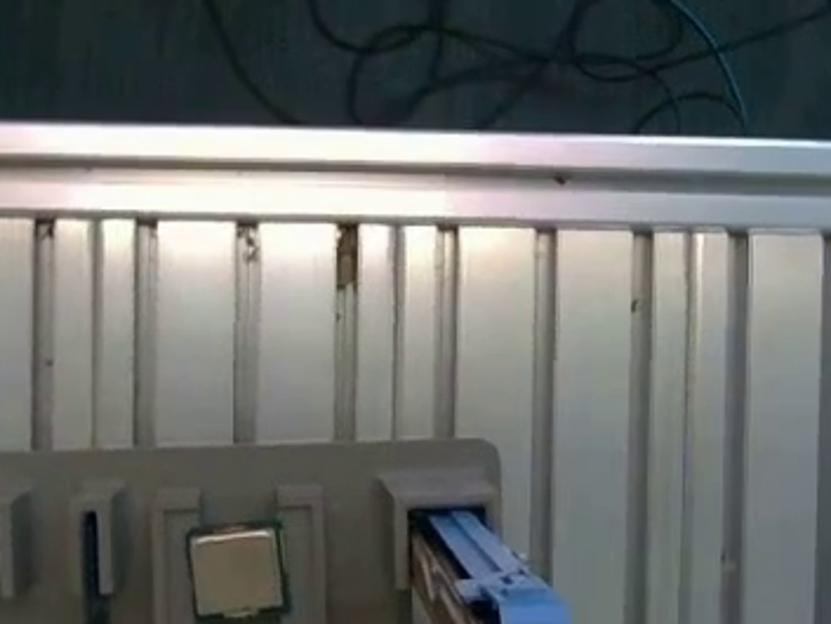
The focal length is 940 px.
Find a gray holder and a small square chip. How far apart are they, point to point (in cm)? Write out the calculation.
Gray holder: at (45, 526), depth ≈ 35.8 cm
Small square chip: at (236, 575), depth ≈ 35.0 cm
Difference in the image plane ≈ 7.6 cm
Depth difference = 35.8 − 35.0 = 0.8 cm
Total distance = √(difference in the image plane² + depth difference²) = √(7.6² + 0.8²) = 7.6 cm
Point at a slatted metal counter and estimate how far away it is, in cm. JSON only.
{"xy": [796, 465], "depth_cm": 38.0}
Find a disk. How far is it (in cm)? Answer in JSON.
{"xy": [462, 585], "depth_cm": 24.6}
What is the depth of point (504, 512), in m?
0.374
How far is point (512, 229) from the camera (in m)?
0.375
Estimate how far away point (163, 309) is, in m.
0.369
